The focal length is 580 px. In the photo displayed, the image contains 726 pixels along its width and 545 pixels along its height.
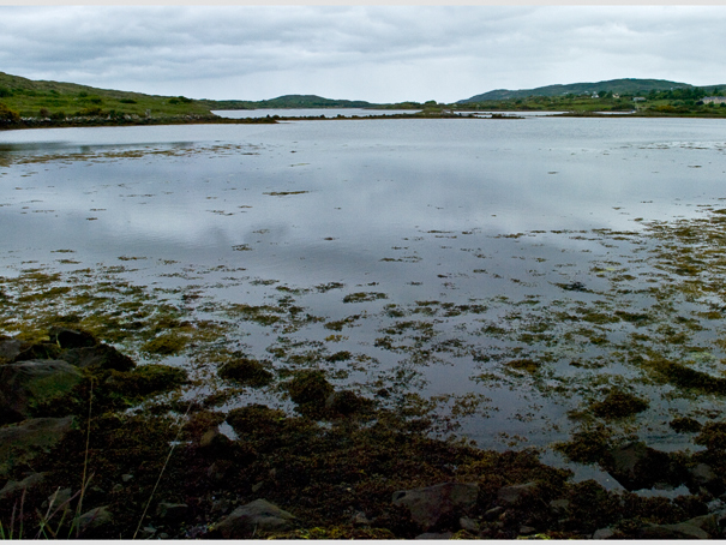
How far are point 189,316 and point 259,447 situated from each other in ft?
14.5

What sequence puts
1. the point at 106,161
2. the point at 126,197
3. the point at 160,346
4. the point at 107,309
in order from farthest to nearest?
the point at 106,161 > the point at 126,197 > the point at 107,309 > the point at 160,346

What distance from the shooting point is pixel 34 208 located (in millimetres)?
20464

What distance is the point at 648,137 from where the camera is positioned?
5670cm

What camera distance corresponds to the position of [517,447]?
19.8 feet

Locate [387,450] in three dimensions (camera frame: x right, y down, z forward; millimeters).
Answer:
(252, 1828, 5953)

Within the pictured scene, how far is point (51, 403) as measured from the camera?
6955 millimetres

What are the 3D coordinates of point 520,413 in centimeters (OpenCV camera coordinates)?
(183, 164, 666)

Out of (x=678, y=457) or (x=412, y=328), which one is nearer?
(x=678, y=457)

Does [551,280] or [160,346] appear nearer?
[160,346]

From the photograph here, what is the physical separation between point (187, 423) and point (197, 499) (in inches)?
56.8

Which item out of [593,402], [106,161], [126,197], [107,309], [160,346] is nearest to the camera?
[593,402]

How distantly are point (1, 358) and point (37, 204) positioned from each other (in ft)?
49.2

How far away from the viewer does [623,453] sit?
18.5ft

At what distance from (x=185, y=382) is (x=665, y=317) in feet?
24.5

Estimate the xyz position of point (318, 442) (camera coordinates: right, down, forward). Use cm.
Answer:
(-46, 180, 620)

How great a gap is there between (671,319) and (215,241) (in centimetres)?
1082

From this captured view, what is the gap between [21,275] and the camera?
41.4 feet

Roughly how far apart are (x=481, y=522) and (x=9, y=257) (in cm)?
1331

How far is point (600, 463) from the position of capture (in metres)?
5.68

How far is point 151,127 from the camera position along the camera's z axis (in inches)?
3186

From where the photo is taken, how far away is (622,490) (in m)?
5.29

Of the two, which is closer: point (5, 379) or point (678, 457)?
point (678, 457)
